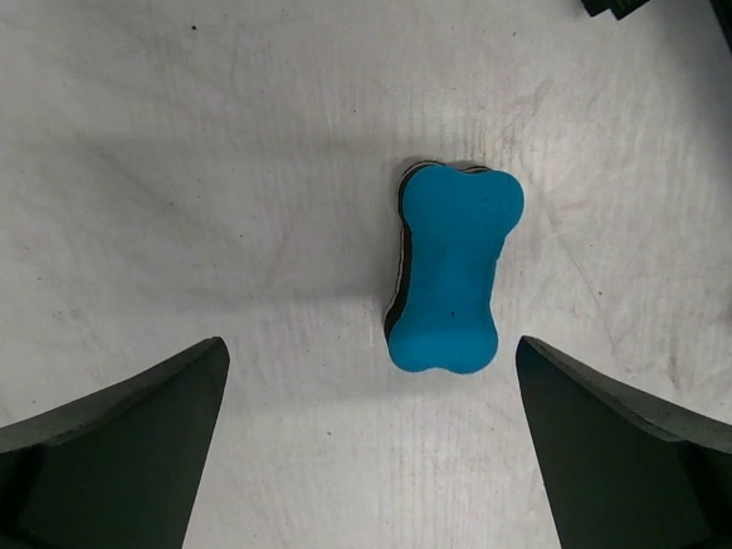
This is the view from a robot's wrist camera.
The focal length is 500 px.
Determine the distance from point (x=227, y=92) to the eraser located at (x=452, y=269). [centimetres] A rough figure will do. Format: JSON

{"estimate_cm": 9}

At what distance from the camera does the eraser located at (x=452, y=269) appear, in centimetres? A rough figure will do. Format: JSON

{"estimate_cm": 16}

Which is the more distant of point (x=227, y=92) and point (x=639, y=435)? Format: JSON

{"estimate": "point (x=227, y=92)"}

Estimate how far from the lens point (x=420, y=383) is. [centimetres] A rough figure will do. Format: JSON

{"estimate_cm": 20}

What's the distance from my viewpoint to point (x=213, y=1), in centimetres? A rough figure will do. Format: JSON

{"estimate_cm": 15}

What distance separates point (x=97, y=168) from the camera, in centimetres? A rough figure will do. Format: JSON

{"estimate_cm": 16}

